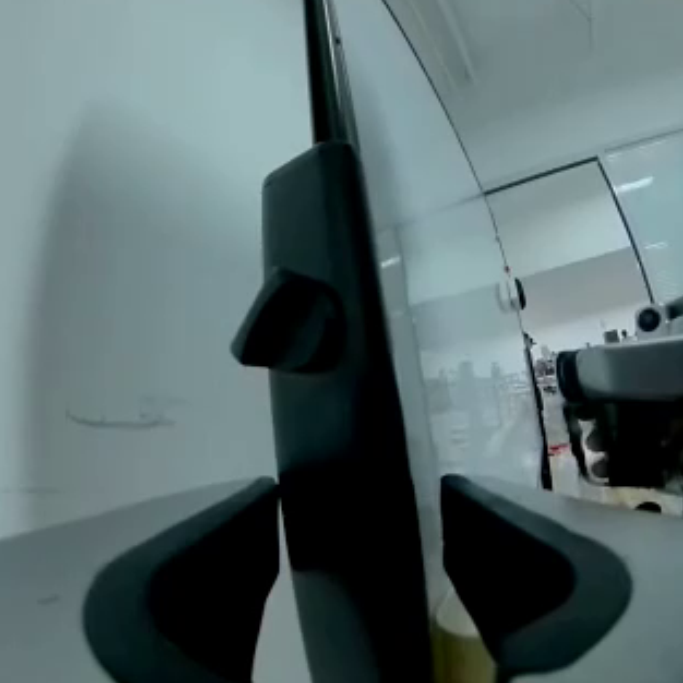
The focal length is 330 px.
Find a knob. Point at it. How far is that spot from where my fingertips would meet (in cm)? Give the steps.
Where the fingertips would meet: pixel (383, 466), depth ~ 11.0 cm
Knob: pixel (289, 326), depth ~ 9.4 cm
Forward = object depth - fingertip depth = 9.4 - 11.0 = -1.6 cm
Right of the fingertips ~ -2.9 cm
Down from the fingertips ~ -5.0 cm
Total distance = sqrt(forward**2 + right**2 + down**2) = sqrt((-1.6)**2 + (-2.9)**2 + (-5.0)**2) = 6.0 cm
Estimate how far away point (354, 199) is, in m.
0.102
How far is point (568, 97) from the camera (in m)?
1.734
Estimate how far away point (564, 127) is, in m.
1.758
